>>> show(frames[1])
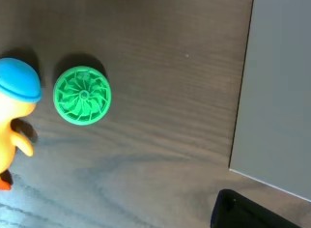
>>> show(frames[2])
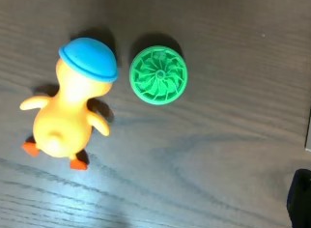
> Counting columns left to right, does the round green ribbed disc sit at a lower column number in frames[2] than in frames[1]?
no
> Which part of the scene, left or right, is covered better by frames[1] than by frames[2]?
right
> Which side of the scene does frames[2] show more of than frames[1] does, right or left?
left
